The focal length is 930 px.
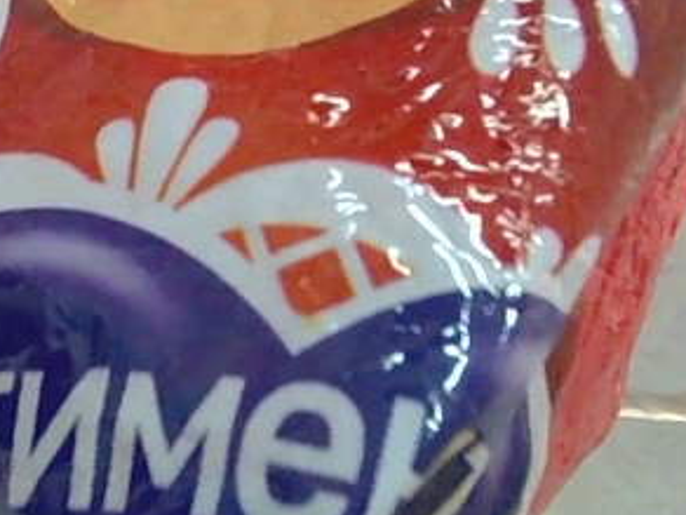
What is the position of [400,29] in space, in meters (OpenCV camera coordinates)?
(0.004, -0.016, 0.063)

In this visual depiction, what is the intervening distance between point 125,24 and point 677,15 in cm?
4.0

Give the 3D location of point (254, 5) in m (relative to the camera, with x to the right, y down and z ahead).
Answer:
(-0.006, -0.018, 0.064)

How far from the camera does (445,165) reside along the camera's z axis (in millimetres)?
58

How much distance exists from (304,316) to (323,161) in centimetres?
1.0

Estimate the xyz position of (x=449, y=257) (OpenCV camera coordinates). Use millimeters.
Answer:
(6, 0, 56)

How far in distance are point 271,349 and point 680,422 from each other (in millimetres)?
435

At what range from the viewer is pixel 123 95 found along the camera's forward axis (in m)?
0.060

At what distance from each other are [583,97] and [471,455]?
0.99 inches

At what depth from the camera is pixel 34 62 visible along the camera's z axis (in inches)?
2.44

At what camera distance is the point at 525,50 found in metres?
0.064

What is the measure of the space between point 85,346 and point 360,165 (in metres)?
0.020

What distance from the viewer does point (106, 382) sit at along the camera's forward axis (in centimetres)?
5.2

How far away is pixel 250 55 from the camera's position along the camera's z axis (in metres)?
0.061

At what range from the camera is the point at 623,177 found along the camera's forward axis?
6.3 centimetres

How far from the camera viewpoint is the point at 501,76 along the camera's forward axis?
0.062 m

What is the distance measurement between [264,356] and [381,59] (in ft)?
0.072

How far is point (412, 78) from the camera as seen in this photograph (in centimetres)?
6.1
